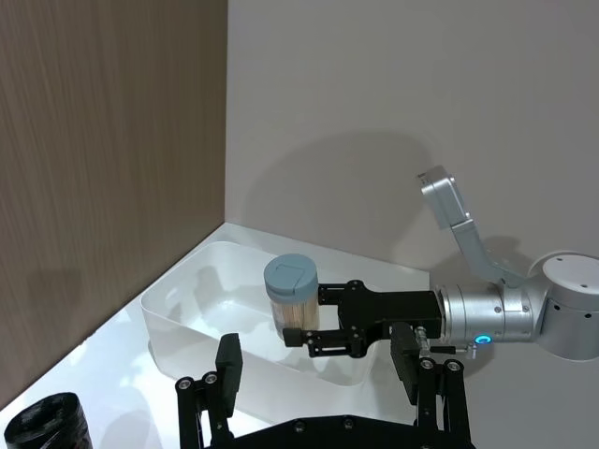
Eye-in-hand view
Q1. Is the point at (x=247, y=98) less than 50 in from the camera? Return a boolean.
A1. True

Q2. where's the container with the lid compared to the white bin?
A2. the lidded container is held by a gripper over the white bin.

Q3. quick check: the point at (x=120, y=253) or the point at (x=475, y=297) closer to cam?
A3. The point at (x=475, y=297).

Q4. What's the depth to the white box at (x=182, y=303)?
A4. 22.0 in.

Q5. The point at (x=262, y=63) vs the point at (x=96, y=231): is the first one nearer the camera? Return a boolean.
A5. False

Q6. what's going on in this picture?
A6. a robot arm with a black gripper is holding a clear container with a blue-grey lid over a white bin, with another black gripper in the foreground.

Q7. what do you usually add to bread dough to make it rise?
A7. yeast

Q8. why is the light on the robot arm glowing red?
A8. it's actually glowing blue

